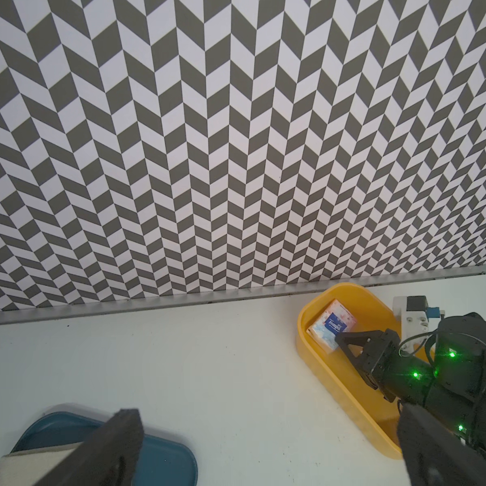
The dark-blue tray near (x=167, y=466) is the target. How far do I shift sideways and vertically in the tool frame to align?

Left: 10 centimeters, down: 29 centimeters

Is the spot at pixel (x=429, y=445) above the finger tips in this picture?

No

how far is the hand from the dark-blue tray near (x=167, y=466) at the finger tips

About 33 centimeters

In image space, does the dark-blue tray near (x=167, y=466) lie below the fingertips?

Yes

